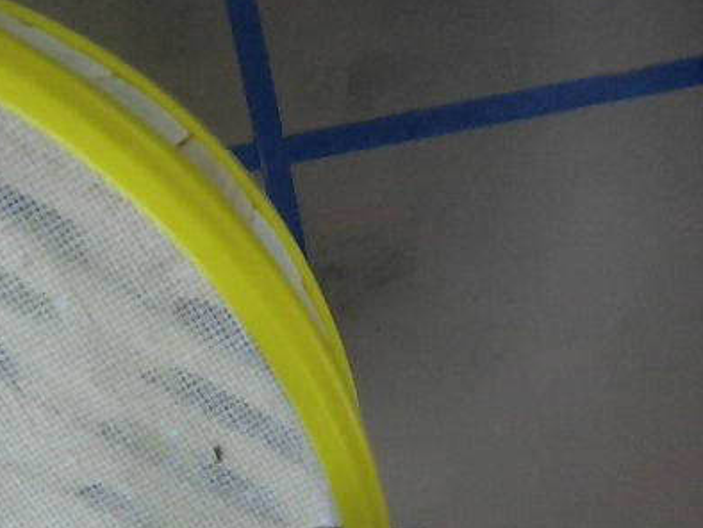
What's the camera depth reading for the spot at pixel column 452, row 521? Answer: Roughly 33 cm from the viewpoint.
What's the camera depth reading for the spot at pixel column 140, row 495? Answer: Roughly 16 cm from the viewpoint.
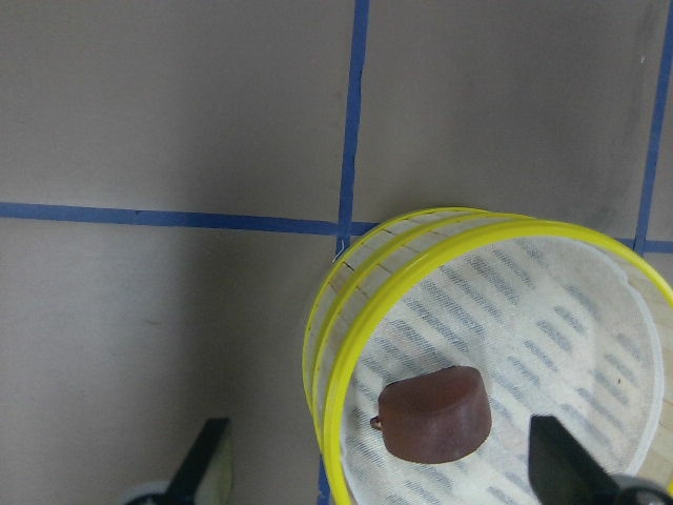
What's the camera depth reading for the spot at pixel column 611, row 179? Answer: Roughly 39 cm from the viewpoint.
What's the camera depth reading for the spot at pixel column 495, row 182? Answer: Roughly 37 cm from the viewpoint.
